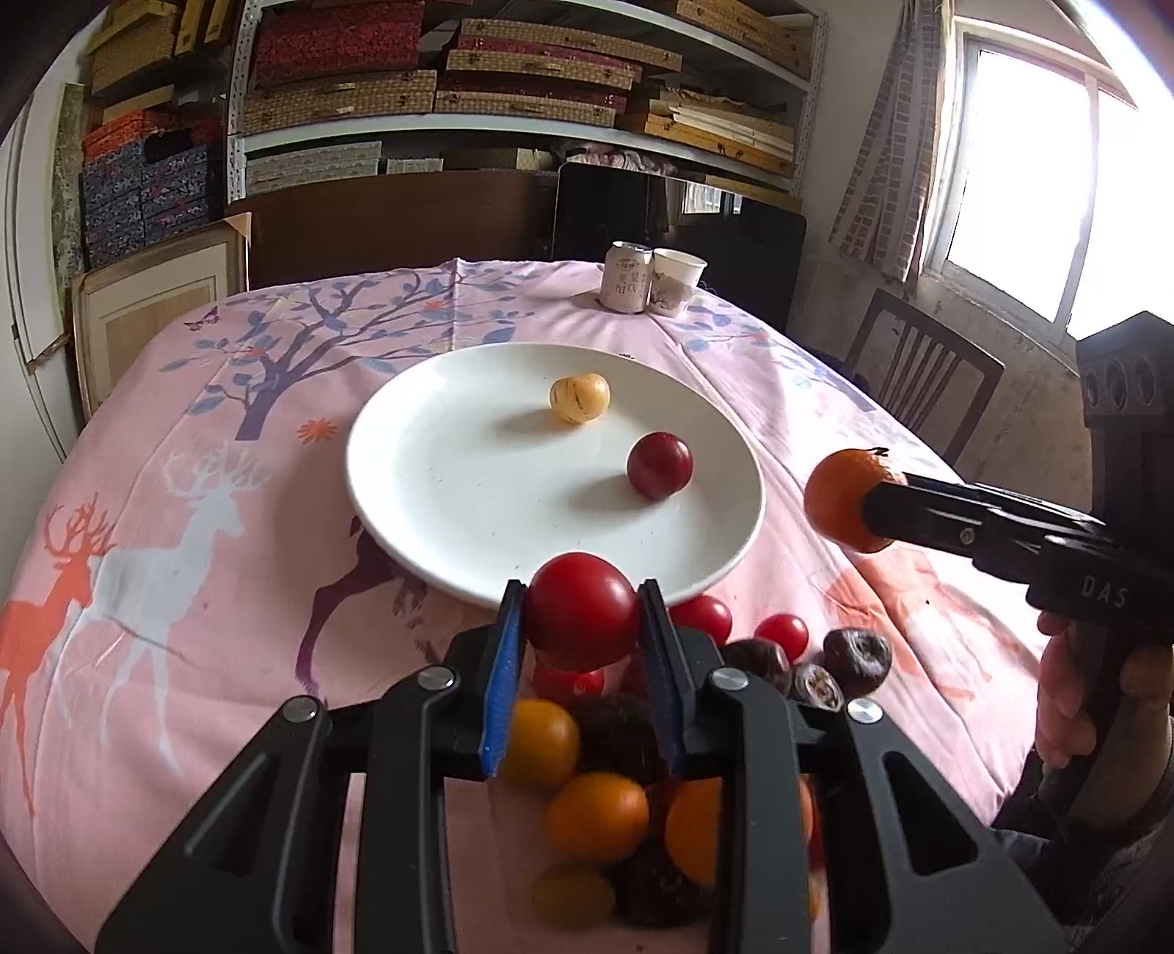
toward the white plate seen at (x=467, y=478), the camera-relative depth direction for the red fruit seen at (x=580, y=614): farther
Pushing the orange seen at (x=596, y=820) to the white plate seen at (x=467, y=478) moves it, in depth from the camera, farther
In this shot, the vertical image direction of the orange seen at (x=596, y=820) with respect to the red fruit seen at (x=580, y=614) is down.
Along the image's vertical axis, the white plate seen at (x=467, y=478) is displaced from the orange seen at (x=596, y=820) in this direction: up.
